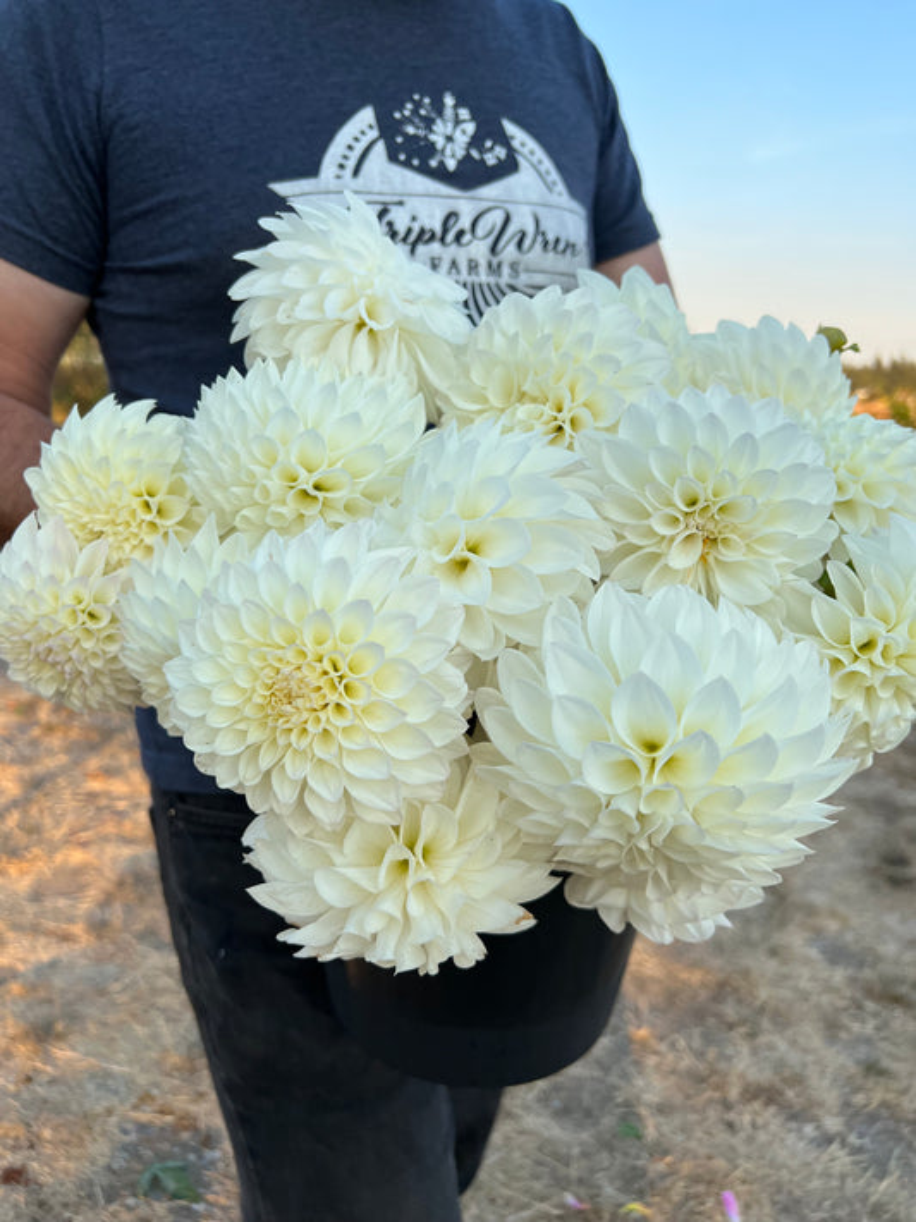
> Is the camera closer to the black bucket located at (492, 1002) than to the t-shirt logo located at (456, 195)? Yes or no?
yes
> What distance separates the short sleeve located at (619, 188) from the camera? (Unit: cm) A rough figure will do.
It's roughly 176 cm from the lens.
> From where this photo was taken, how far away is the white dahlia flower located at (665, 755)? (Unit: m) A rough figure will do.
The depth is 0.84 m.
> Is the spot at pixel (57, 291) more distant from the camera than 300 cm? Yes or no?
no
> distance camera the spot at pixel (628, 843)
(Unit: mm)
Looks like 861 mm.
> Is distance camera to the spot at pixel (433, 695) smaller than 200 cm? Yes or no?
yes
